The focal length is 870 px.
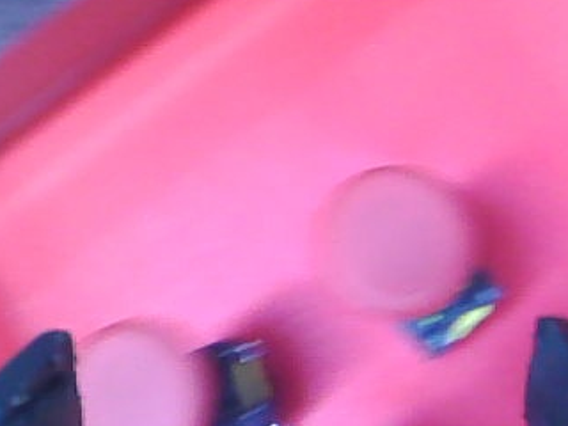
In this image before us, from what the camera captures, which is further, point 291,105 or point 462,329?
point 291,105

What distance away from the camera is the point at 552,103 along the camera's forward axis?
281mm

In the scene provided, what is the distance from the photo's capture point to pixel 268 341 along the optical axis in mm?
286

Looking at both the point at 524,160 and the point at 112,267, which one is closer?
the point at 524,160

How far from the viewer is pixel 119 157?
31.6 centimetres

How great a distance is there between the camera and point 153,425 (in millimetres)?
210

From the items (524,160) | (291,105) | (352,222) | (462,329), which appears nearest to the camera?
(352,222)

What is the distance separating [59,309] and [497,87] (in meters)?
0.17

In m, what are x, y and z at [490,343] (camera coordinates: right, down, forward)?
(0.063, 0.039, 0.268)

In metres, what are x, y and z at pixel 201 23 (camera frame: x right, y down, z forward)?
(-0.031, -0.070, 0.321)

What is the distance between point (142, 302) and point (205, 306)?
2.2 centimetres

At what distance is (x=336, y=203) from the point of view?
0.21 m

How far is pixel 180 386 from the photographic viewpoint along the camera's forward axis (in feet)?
0.69

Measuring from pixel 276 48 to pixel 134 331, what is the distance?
13.3 centimetres

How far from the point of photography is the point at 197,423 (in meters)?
0.21

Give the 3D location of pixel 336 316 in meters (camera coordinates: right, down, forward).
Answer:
(0.017, 0.033, 0.282)

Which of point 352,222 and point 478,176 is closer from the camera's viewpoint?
point 352,222

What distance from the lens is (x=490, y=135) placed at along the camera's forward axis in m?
0.28

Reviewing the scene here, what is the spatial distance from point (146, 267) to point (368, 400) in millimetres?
88

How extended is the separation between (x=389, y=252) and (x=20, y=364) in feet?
0.38

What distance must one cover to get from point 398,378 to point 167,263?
0.285 ft

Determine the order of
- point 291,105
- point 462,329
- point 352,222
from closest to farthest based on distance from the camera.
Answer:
point 352,222 → point 462,329 → point 291,105

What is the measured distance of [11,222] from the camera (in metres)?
0.32
